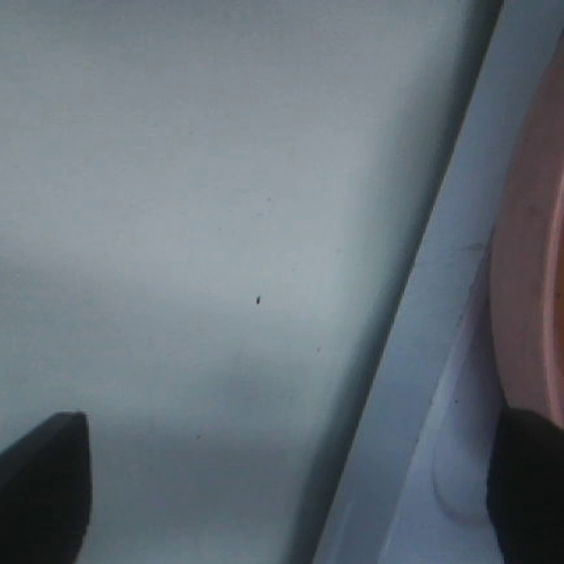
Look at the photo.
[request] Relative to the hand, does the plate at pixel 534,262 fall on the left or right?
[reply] right
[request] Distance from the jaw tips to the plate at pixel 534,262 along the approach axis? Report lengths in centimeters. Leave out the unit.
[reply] 6.6
